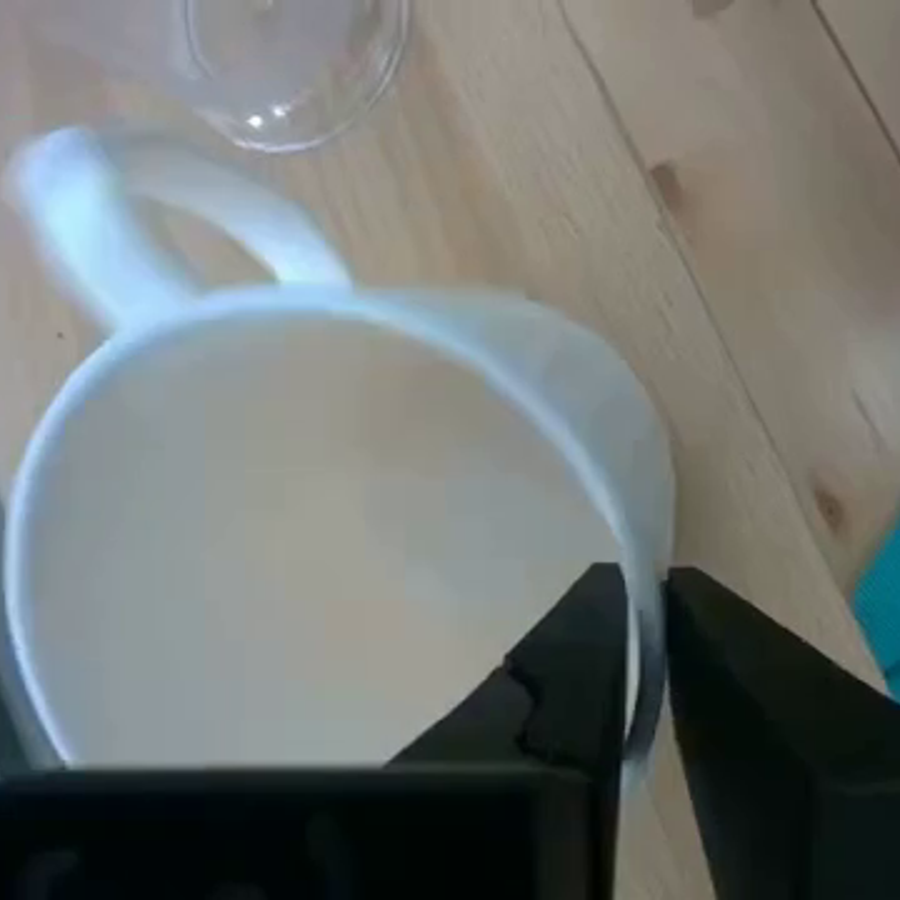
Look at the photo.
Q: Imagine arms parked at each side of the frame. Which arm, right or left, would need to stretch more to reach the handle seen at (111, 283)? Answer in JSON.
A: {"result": "right"}
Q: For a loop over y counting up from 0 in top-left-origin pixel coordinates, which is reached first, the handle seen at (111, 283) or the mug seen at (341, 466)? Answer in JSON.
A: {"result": "the handle"}
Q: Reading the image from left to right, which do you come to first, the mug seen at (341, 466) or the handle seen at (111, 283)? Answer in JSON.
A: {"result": "the handle"}
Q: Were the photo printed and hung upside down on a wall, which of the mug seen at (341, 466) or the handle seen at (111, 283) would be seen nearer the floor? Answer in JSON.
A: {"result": "the handle"}
